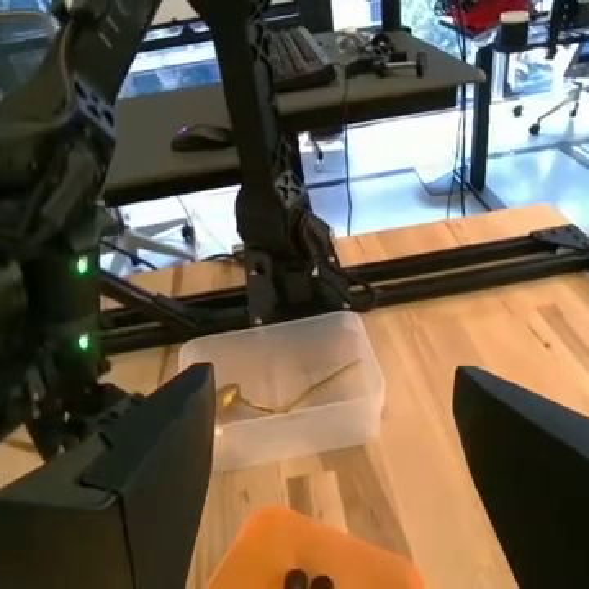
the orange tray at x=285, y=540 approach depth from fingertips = 21 centimeters.
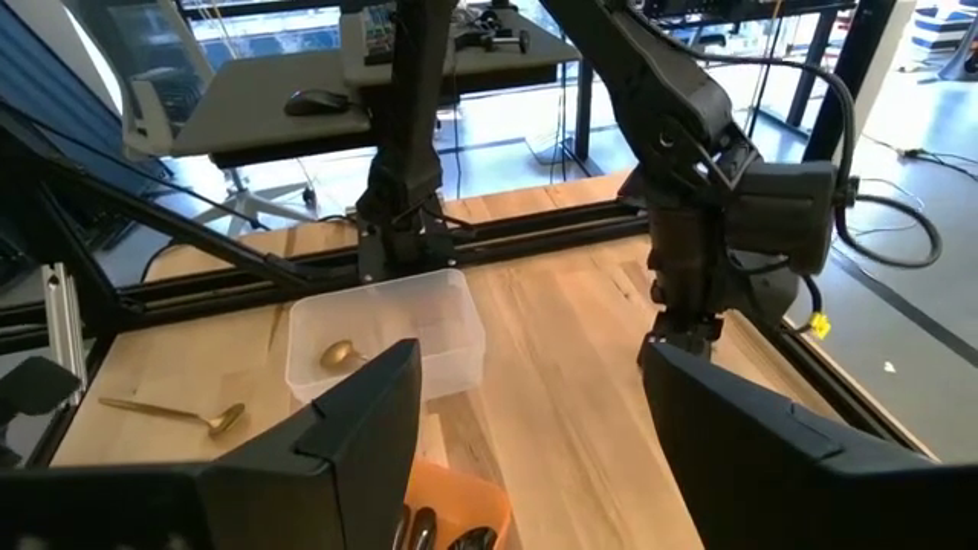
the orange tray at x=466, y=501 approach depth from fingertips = 20 centimeters.
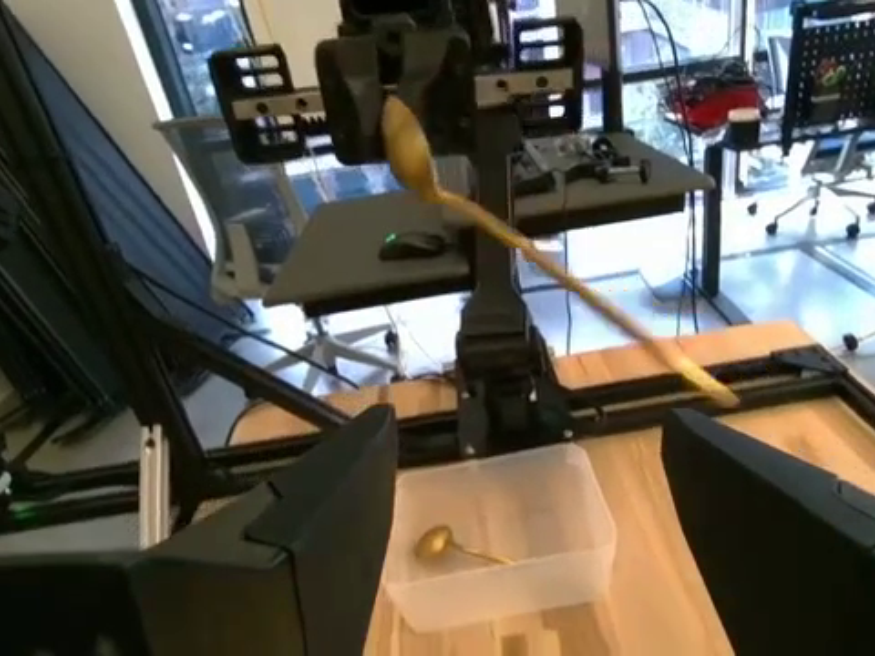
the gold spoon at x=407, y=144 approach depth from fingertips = 15 centimeters.
